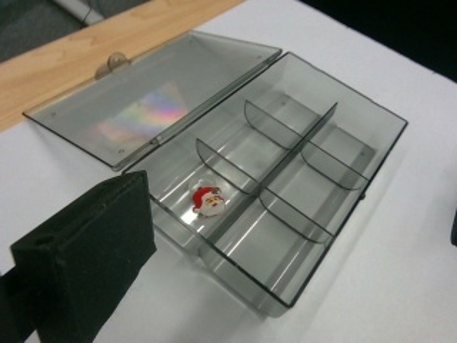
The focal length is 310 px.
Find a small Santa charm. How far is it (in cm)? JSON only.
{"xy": [209, 202], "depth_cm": 21.3}
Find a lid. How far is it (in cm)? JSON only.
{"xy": [126, 112], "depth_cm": 26.3}
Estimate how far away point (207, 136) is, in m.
0.242
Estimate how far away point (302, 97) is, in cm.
30.4
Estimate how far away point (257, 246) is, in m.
0.216
